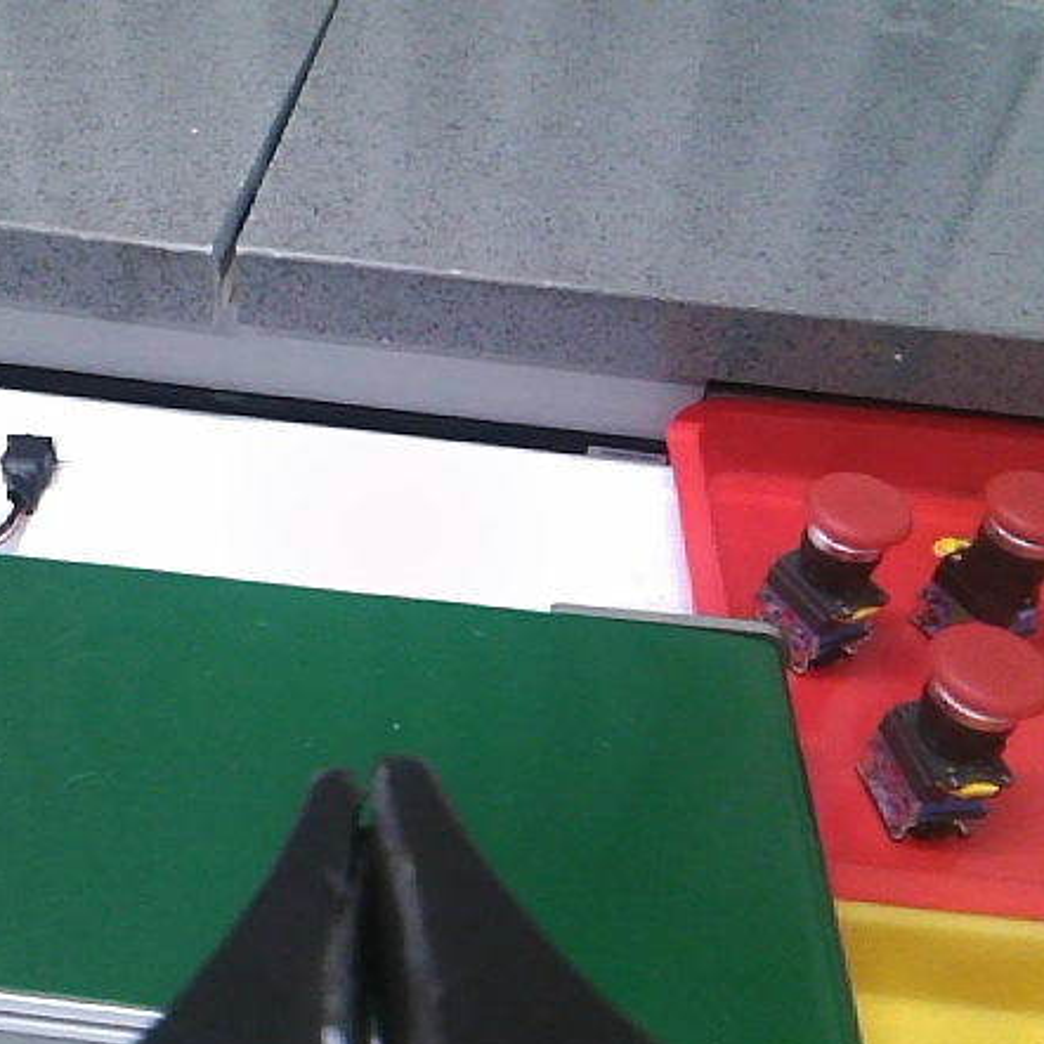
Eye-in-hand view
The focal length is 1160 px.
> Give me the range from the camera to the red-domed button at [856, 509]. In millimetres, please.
423mm.
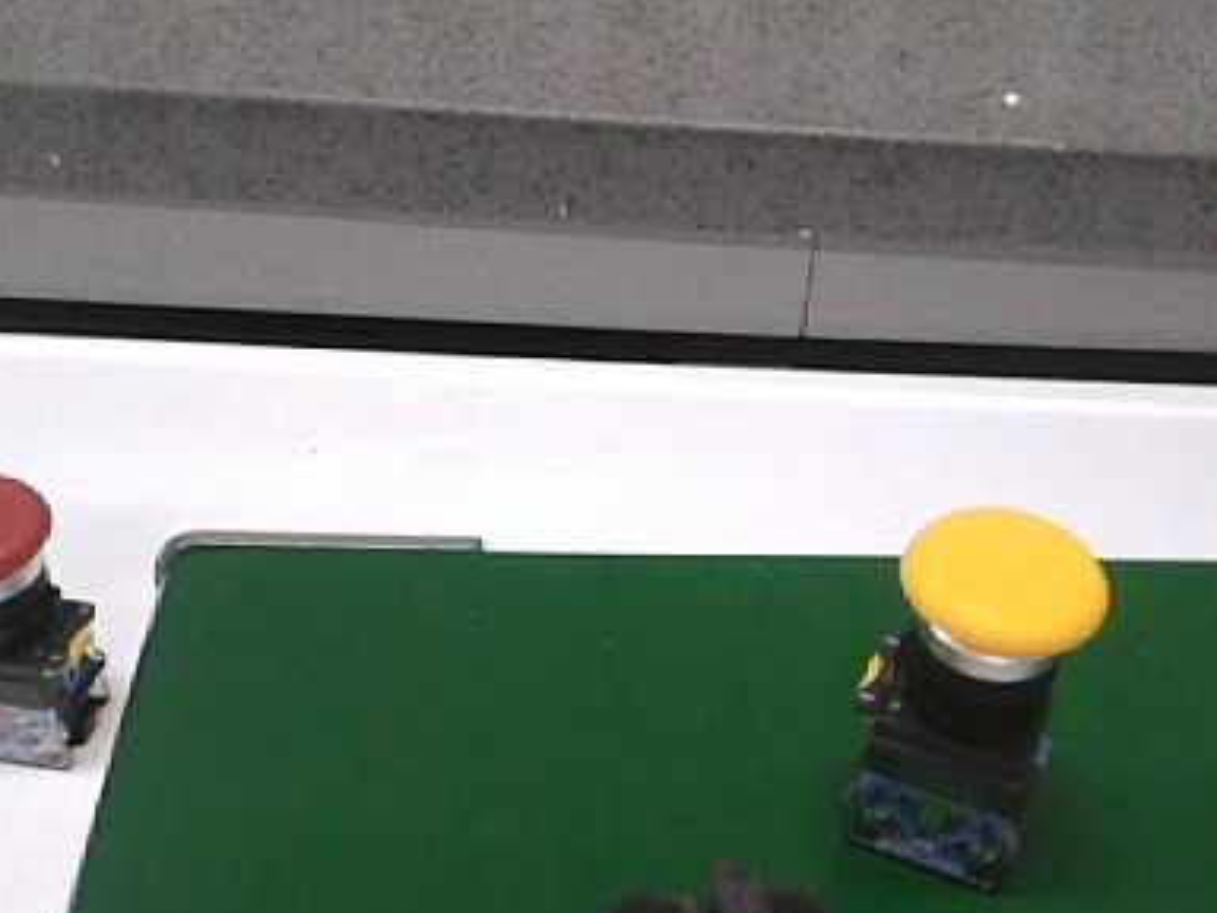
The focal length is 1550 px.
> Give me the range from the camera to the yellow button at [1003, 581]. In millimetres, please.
292mm.
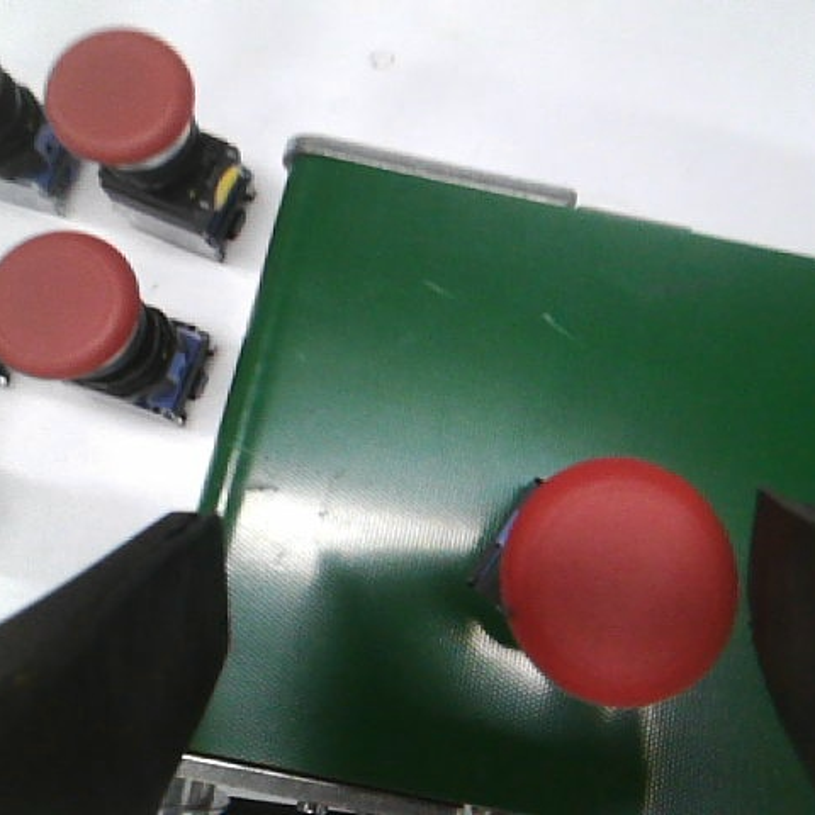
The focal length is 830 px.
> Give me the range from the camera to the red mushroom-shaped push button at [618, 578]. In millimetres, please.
123mm.
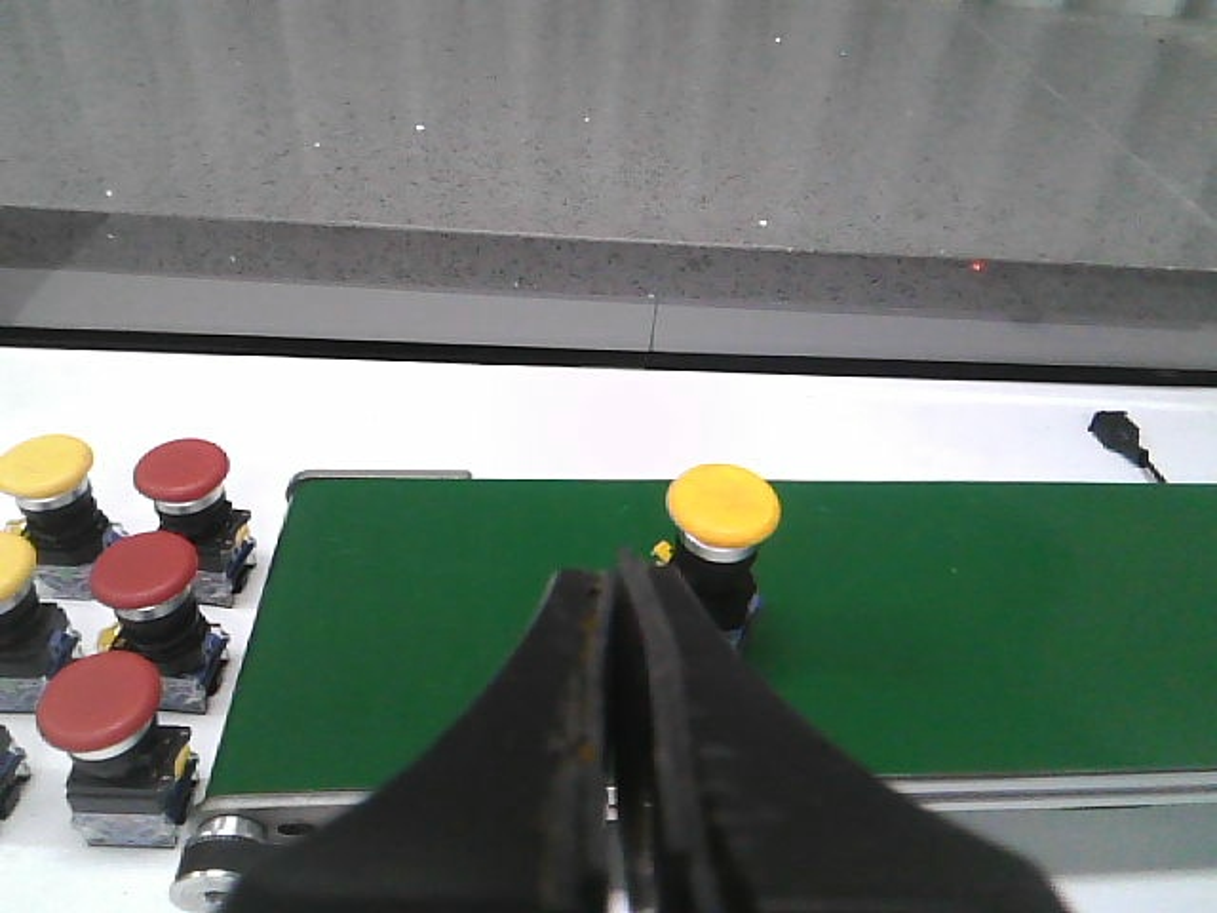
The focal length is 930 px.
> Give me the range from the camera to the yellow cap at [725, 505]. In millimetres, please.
312mm.
